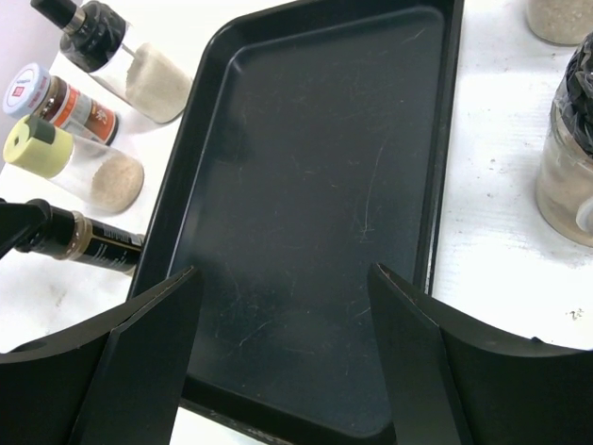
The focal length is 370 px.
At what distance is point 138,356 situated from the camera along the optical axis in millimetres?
89

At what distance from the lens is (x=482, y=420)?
0.202ft

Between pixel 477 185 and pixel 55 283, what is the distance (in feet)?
1.409

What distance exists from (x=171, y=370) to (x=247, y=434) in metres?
0.140

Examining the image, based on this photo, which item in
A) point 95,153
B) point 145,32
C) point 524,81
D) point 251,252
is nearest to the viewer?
point 524,81

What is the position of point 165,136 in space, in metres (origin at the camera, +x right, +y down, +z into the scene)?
(-0.140, -0.092, 0.395)

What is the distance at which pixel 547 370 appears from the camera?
1.74 inches

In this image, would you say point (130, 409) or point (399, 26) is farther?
point (399, 26)

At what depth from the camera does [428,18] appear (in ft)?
0.933

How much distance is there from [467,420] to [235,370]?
0.227m

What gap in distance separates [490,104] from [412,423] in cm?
21.9

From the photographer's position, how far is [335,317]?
244 millimetres

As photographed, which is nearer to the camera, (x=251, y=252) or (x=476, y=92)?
(x=476, y=92)

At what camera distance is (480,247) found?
218 mm

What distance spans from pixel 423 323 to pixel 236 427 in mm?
188

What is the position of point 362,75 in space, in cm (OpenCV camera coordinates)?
(5.3, -11.7, 29.7)

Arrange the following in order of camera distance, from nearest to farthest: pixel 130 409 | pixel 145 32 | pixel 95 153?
pixel 130 409 → pixel 95 153 → pixel 145 32

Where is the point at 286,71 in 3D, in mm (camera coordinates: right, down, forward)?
(-9, -138, 339)

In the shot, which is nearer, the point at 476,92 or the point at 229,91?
the point at 476,92

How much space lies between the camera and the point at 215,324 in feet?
0.943

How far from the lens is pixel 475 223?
22.3cm

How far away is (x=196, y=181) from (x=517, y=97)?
0.866 ft

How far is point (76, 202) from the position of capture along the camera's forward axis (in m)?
0.436
